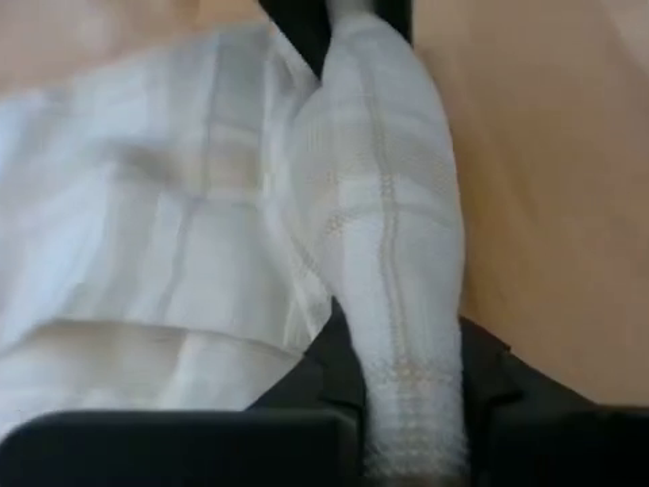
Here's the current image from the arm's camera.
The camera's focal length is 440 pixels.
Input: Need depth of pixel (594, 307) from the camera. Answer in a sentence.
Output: The scene depth at pixel (594, 307) is 9.8 centimeters.
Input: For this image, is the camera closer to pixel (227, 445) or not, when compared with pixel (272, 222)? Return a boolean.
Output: True
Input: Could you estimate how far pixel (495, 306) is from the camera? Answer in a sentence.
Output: The scene depth at pixel (495, 306) is 10.7 centimeters.
